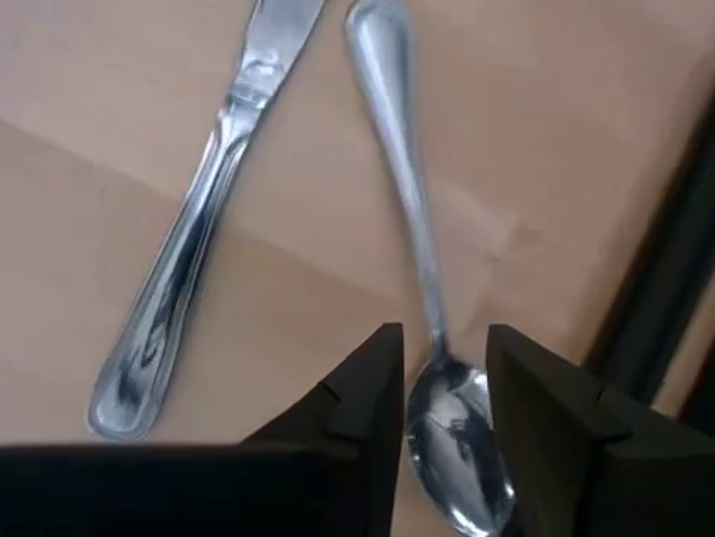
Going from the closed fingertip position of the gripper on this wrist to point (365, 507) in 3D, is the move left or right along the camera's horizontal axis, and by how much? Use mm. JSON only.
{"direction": "left", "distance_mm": 20}

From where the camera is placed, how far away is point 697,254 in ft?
0.583

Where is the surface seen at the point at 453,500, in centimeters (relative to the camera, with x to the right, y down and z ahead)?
(3.5, 8.4, 17.2)

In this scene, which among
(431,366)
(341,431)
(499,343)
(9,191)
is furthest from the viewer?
(431,366)

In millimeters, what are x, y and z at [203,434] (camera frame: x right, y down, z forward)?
(-50, 54, 163)

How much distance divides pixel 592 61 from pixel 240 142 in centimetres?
13.0

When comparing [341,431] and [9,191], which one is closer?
[341,431]

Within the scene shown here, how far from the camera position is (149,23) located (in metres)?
0.149

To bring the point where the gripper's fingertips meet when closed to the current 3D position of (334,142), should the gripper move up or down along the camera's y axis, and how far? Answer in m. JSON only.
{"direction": "up", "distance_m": 0.060}

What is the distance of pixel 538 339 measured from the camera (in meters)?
0.181

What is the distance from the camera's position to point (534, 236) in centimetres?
17.6

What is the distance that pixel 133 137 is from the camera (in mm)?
151

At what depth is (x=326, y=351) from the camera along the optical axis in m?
0.167

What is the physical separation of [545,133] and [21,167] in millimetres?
168

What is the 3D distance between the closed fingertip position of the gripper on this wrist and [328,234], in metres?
0.070

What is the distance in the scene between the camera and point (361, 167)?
163mm

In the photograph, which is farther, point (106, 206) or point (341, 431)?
point (106, 206)

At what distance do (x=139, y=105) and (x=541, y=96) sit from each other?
0.134m

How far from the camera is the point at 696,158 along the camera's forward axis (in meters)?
0.183

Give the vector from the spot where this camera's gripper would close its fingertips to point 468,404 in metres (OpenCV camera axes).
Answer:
(0.020, 0.030, 0.065)

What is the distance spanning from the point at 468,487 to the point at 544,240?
0.094m

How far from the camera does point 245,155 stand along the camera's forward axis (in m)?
0.157

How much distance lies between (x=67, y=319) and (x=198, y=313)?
37 mm

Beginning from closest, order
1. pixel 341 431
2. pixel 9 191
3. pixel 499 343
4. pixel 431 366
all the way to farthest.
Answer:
pixel 341 431 < pixel 499 343 < pixel 9 191 < pixel 431 366

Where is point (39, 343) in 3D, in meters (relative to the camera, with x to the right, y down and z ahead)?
(-0.094, 0.022, 0.152)

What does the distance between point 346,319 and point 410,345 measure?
25mm

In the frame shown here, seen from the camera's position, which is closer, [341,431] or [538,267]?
[341,431]
